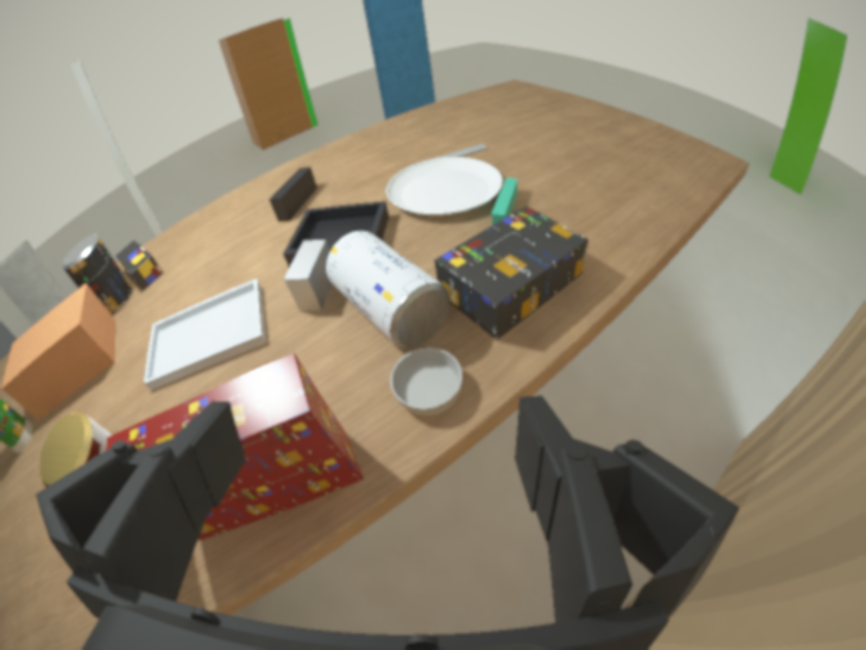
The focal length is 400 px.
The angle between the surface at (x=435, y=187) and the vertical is 90°.
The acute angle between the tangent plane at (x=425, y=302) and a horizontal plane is 89°.
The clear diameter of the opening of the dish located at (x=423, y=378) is 5.6 cm.
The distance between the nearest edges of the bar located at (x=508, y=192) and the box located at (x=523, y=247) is 2.9 cm.
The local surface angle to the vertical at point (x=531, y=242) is 90°.
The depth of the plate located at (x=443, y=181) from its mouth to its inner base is 1.4 cm.
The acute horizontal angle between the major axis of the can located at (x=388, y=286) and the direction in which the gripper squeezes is 52°.
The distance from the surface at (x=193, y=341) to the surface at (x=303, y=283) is 16.0 cm.
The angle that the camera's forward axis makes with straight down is 41°.
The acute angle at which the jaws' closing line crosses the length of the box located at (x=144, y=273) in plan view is 37°.
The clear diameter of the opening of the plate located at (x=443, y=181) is 15.8 cm.
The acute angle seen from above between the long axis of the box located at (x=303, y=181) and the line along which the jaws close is 74°.
